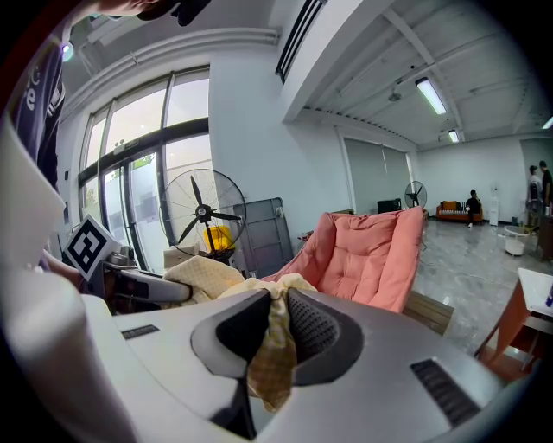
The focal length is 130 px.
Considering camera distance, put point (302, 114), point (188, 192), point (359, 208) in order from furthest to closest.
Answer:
point (359, 208), point (302, 114), point (188, 192)

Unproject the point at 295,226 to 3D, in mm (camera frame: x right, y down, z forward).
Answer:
(274, 76, 2127)

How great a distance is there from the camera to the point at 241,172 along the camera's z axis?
1.848 m

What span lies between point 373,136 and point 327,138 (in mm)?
1735

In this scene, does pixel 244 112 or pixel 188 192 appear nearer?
pixel 188 192

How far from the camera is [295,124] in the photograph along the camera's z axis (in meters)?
2.022

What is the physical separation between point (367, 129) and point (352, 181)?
5.080ft

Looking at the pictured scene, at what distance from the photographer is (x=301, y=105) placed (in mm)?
1566

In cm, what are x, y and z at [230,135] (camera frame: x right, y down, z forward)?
(-74.4, -133.6, 175.1)

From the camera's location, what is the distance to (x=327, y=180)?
2.261 metres

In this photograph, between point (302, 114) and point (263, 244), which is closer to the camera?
point (263, 244)

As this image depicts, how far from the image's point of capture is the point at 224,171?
1.780 meters

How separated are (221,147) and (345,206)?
242.8 centimetres

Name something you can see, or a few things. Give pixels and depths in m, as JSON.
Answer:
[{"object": "pink seat", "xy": [367, 252], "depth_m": 0.629}]

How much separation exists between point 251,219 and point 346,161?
85.85 inches

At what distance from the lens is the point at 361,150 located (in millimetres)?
2651

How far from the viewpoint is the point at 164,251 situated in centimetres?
149.8

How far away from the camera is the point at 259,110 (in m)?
1.822
